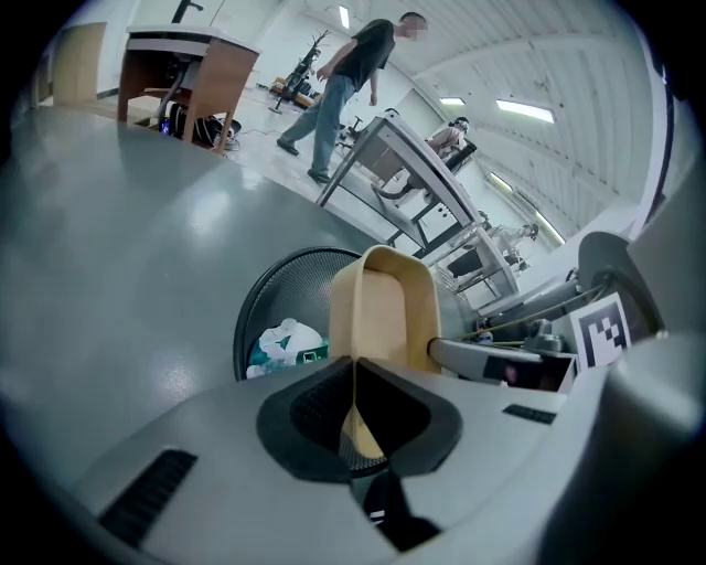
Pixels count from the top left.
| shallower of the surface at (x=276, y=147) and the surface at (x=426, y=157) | the surface at (x=426, y=157) |
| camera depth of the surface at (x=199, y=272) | 12 in |
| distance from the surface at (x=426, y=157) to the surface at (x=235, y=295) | 31 in |
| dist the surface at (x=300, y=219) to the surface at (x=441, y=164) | 24 in |
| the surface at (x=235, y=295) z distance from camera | 14 in |
